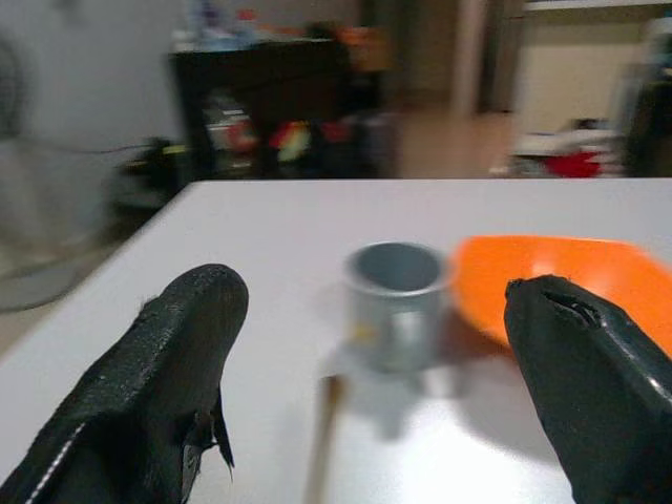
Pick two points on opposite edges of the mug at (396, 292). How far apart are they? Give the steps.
Actual span ≈ 12.7 cm
Edges: (395, 242), (400, 373)
Apparent span = √((400 - 395)² + (373 - 242)²) = 131 px
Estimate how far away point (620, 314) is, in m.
0.073
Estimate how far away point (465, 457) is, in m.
0.337
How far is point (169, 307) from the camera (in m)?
0.075
